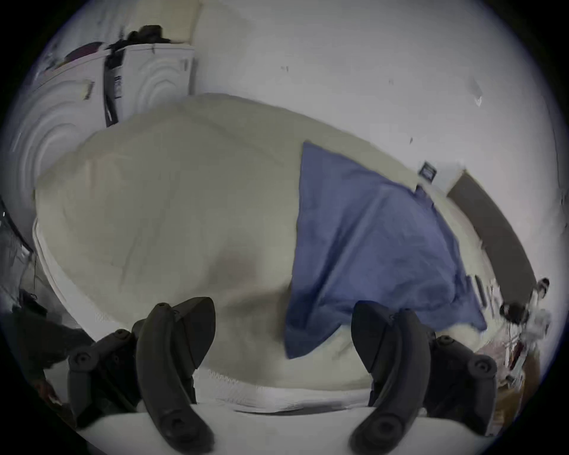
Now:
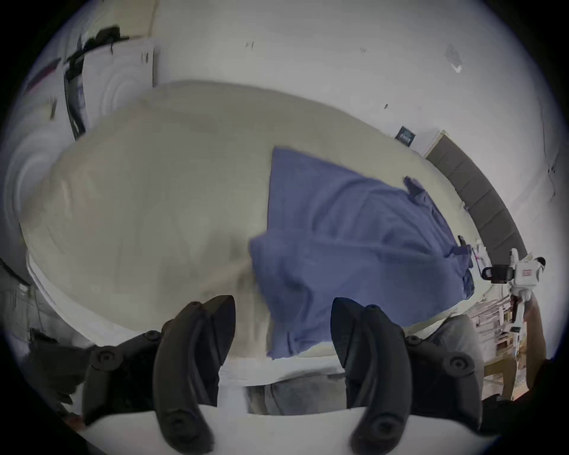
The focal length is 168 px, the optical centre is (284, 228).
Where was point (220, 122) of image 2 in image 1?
[252, 135]
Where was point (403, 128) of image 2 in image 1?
[425, 163]
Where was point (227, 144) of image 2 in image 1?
[257, 157]
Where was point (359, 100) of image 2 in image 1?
[386, 132]
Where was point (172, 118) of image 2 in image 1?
[204, 124]
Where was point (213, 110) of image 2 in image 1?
[246, 124]
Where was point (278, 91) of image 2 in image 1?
[309, 116]
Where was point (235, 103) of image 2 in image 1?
[267, 120]
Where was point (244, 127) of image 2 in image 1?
[276, 144]
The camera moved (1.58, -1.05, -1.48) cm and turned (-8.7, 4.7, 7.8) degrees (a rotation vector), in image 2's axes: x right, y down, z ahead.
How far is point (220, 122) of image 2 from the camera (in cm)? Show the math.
In image 1: (252, 135)
Lens distortion: too large to triangulate
Estimated depth ≈ 37.3 cm
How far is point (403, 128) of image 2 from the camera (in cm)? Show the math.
In image 1: (425, 163)
Lens distortion: too large to triangulate
Estimated depth ≈ 95.9 cm
